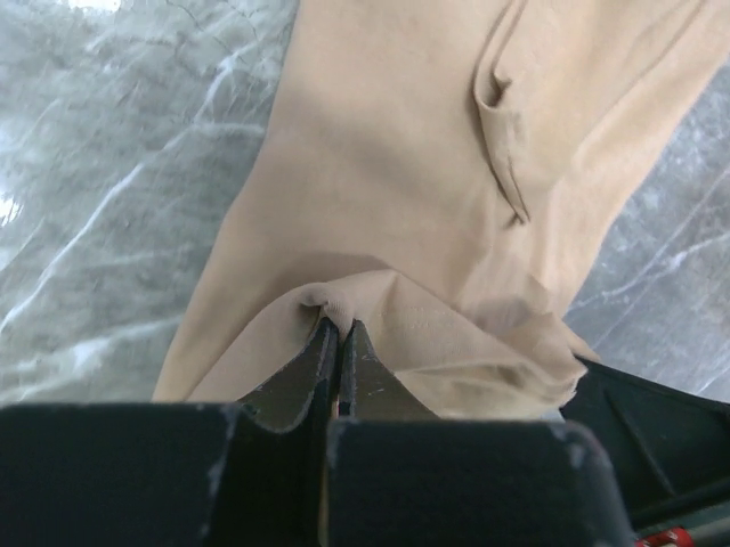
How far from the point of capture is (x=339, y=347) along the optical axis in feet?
0.389

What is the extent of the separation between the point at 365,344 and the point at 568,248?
7.46 inches

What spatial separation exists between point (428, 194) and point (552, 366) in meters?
0.106

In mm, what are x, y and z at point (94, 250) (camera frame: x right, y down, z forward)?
(-93, -9, 152)

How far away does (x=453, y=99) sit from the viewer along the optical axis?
0.191m

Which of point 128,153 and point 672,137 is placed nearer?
point 128,153

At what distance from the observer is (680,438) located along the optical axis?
186mm

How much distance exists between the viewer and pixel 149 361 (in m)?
0.178

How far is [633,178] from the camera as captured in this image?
0.269 meters

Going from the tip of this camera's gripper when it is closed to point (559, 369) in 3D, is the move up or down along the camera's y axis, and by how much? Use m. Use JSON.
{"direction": "down", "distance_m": 0.029}

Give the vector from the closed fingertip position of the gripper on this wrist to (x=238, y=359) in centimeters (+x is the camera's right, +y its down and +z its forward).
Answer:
(-4.4, 1.6, 3.1)

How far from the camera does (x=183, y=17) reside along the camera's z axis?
0.452 ft

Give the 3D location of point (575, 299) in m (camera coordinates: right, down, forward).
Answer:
(0.140, 0.015, 0.294)

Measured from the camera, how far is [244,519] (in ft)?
0.139

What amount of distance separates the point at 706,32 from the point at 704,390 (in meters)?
0.384

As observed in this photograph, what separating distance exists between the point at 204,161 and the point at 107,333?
0.074 metres

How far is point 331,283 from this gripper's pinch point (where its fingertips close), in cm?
3.7

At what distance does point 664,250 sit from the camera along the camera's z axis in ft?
1.047

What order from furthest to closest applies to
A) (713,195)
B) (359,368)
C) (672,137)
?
(713,195)
(672,137)
(359,368)

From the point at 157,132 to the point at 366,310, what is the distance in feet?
0.335

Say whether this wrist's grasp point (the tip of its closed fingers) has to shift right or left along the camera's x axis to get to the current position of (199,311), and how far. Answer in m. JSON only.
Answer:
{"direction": "left", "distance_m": 0.059}

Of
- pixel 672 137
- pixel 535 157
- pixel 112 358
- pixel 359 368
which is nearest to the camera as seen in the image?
pixel 359 368

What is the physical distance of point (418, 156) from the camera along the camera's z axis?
0.195 metres

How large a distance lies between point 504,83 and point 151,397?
20.1cm

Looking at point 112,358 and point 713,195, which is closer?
point 112,358

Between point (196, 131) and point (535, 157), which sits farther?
point (535, 157)

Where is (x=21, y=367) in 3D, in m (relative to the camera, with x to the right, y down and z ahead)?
(-0.122, 0.032, 0.157)
